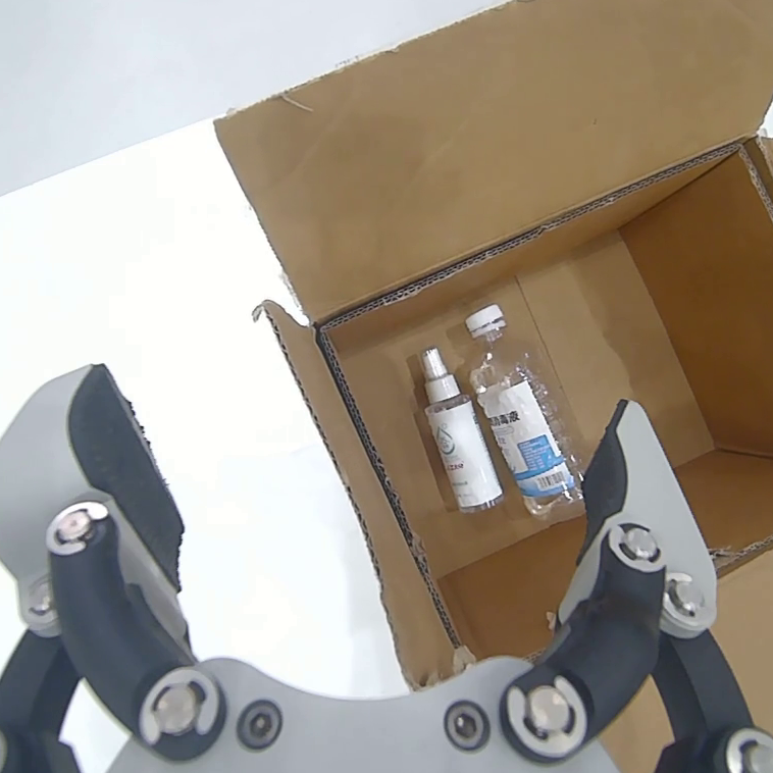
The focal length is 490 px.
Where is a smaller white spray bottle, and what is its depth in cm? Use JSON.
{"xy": [461, 441], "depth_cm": 40.0}
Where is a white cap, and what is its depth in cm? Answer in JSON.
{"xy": [484, 319], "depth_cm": 39.8}
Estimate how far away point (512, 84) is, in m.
0.212
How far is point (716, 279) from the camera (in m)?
0.361
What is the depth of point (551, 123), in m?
0.235
